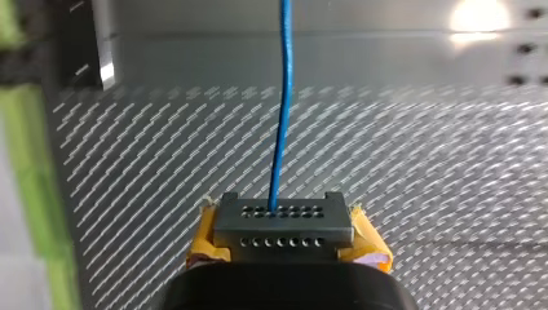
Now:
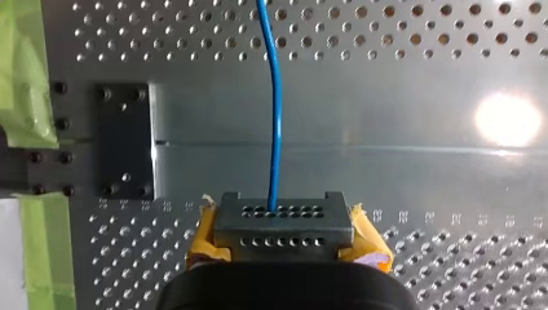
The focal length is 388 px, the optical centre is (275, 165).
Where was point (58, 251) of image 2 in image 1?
[32, 138]
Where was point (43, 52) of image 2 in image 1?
out of view
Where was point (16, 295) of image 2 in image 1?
[2, 177]
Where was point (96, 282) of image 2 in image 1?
[67, 161]
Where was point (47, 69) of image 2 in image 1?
out of view
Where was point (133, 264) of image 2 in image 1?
[96, 145]
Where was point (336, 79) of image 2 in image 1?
out of view
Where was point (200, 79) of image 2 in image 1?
out of view
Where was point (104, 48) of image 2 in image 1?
out of view
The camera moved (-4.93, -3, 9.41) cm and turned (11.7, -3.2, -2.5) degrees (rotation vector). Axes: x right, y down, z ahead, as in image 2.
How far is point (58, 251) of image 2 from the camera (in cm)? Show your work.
In image 1: (32, 138)
Lens distortion: small
Corrected for the turn = (32, 138) rotated by (-11.7, 3.2, 2.5) degrees = (60, 207)
Parallax in y = 207 − 251 = -44 px
Pixels from centre = 207 − 165 = 42 px
Depth = (focal length × move down − pixels from centre × move ahead) / parallax = (388 × (-3) − 42 × 9.41) / (-44) = (-1164 − 395.22) / (-44) = -1559.22 / (-44) = 35.4 cm
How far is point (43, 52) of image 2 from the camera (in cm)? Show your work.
In image 1: out of view, so can't triangulate
Depth by eye ≈ 33.2 cm
